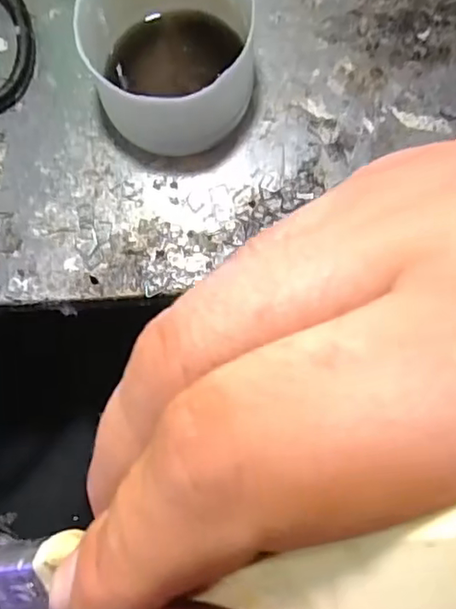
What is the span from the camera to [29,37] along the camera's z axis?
14.48 inches

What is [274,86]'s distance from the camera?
36.9 cm

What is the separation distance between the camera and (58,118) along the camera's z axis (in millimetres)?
367

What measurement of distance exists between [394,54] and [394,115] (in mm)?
39

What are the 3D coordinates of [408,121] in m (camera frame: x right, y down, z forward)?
(0.107, -0.104, 0.361)

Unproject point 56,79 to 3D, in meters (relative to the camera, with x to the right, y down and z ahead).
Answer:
(-0.107, -0.134, 0.373)

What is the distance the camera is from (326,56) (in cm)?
37.3

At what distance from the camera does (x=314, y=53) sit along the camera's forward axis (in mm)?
374

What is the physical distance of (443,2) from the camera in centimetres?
37.8

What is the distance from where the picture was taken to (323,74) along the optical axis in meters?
0.37

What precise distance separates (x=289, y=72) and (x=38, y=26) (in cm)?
15.9

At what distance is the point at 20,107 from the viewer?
368mm

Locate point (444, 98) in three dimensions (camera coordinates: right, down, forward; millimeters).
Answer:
(129, -117, 363)

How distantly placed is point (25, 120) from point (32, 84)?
0.02 metres

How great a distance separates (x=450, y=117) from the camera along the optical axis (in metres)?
0.36
